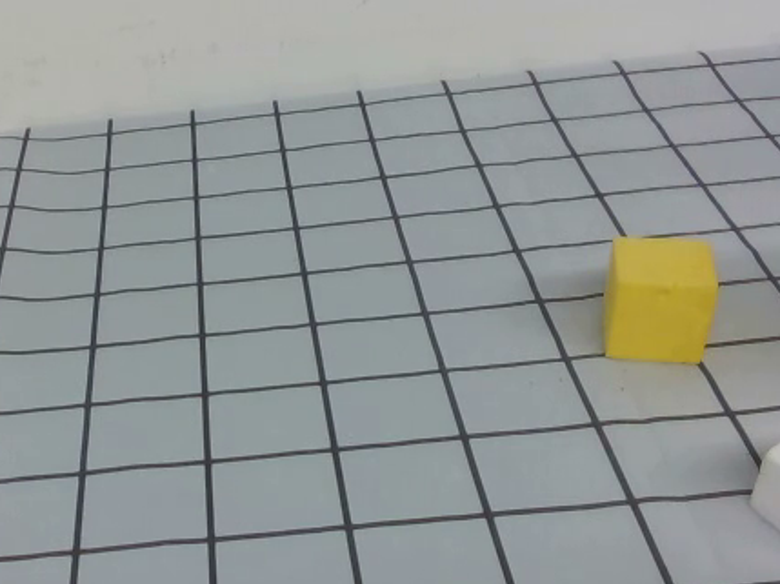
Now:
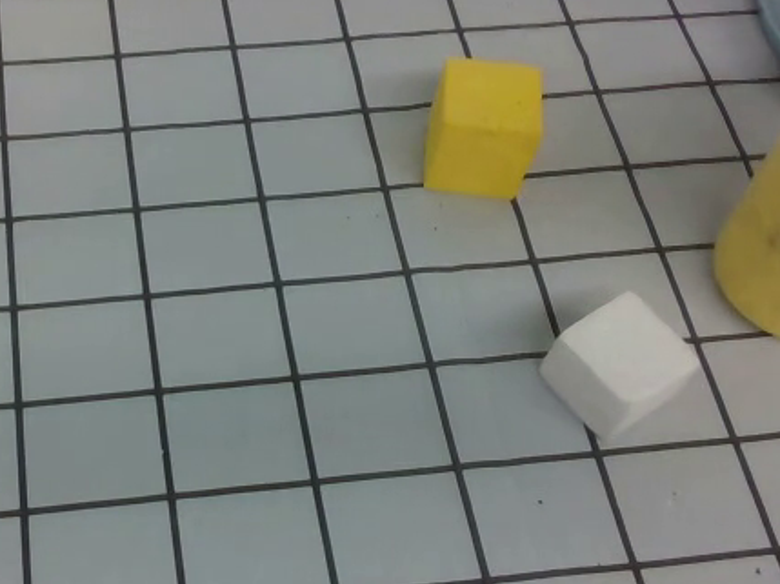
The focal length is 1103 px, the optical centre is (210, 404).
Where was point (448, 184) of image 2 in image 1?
[630, 351]
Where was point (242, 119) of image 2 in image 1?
[421, 312]
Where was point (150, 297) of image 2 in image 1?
[338, 450]
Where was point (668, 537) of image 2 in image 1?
out of view
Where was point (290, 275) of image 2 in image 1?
[476, 430]
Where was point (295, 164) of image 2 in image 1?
[475, 344]
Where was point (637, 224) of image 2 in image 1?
out of view
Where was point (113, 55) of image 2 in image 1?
[300, 273]
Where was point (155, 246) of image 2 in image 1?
[342, 411]
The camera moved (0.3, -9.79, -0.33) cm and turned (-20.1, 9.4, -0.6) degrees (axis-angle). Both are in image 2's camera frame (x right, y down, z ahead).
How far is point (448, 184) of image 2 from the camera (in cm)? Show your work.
Same point in image 1: (630, 351)
Lens distortion: small
With the camera's turn undone = (630, 351) rotated by (20.1, -9.4, 0.6) degrees = (459, -45)
Parallax in y = -45 − 184 = -229 px
Pixels from centre = -45 − 404 = -449 px
Depth = (focal length × move down − pixels from centre × move ahead) / parallax = (1103 × (-9.79) − (-449) × (-0.33)) / (-229) = (-10798.37 − 148.17) / (-229) = -10946.54 / (-229) = 47.8 cm
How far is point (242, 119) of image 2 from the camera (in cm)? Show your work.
Same point in image 1: (421, 312)
Lens distortion: small
With the camera's turn undone = (421, 312) rotated by (20.1, -9.4, 0.6) degrees = (250, -101)
Parallax in y = -101 − 119 = -220 px
Pixels from centre = -101 − 404 = -505 px
Depth = (focal length × move down − pixels from centre × move ahead) / parallax = (1103 × (-9.79) − (-505) × (-0.33)) / (-220) = (-10798.37 − 166.65) / (-220) = -10965.02 / (-220) = 49.8 cm
